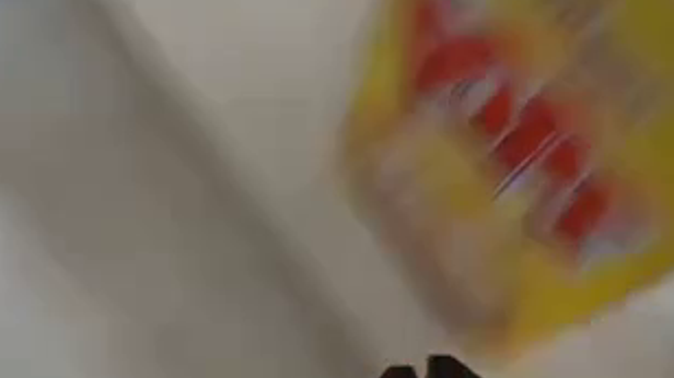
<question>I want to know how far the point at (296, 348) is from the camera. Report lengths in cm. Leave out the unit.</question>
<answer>22.0</answer>
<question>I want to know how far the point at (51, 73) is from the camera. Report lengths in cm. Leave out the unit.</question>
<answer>24.5</answer>
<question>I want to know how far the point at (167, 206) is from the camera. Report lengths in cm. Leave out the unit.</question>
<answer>23.3</answer>
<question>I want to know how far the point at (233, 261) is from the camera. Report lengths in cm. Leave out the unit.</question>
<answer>22.9</answer>
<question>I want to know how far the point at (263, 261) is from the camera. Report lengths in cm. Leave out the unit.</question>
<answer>23.0</answer>
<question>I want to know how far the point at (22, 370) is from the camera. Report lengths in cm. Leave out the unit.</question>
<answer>20.6</answer>
